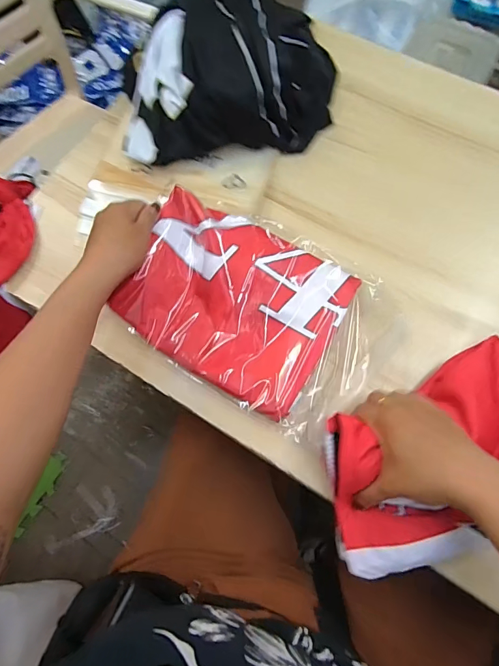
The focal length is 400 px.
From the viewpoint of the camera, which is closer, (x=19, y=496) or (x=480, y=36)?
(x=19, y=496)

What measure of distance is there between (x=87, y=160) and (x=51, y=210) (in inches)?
3.63

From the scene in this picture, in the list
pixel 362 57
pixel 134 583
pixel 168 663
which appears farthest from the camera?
pixel 362 57

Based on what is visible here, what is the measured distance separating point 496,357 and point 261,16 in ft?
1.651

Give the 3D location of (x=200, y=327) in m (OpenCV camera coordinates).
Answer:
(-0.056, -0.007, 0.451)

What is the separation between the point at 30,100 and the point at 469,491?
1704mm

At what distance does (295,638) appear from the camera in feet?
0.986

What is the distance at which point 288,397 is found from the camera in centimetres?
42.2

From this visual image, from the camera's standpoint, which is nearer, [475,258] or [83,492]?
[475,258]

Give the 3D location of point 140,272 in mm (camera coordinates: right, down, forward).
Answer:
(-121, -67, 440)

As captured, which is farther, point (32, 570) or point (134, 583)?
point (32, 570)

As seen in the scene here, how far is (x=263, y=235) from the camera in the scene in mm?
457

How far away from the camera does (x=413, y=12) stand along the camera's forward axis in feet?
4.395

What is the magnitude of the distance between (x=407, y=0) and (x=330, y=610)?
1754mm

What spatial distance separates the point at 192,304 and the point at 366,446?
9.57 inches

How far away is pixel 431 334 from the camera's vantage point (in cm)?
45.4

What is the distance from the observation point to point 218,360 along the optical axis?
0.436 meters

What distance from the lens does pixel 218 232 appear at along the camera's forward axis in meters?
0.474

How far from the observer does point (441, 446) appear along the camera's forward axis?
31.3 centimetres

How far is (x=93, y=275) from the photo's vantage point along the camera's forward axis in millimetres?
374

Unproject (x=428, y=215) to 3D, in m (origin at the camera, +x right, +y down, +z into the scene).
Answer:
(0.223, -0.147, 0.496)

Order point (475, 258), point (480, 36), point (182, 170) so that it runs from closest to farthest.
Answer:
point (475, 258)
point (182, 170)
point (480, 36)

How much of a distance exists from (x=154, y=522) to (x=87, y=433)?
0.681 meters
